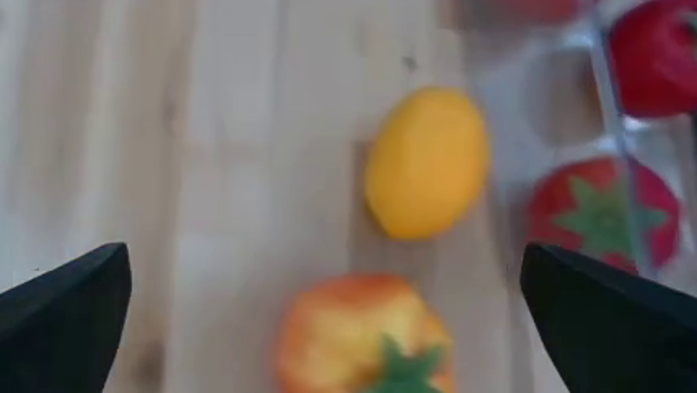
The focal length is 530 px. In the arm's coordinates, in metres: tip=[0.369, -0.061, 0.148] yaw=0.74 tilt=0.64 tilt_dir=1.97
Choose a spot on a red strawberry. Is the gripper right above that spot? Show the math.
Red strawberry: pixel (681, 41)
Going straight down, the gripper lands at: (226, 295)
Offset right in the picture ~ 0.217 m
Offset up in the picture ~ 0.122 m
Picture right, in the arm's axes = (cos(yaw), sin(yaw)) = (cos(0.74), sin(0.74)) = (0.738, 0.674)
Picture up, in the arm's axes = (-sin(yaw), cos(yaw)) = (-0.674, 0.738)
Move = offset right * picture right + offset up * picture up = 0.217 * (0.738, 0.674) + 0.122 * (-0.674, 0.738) = (0.078, 0.236) m
Target = tip + move = (0.369, -0.061) + (0.078, 0.236) = (0.447, 0.175) m
Length of the move = sqrt(0.078**2 + 0.236**2) = 0.249 m
Lined up (within 0.02 m)? 0.249 >= 0.02, so no
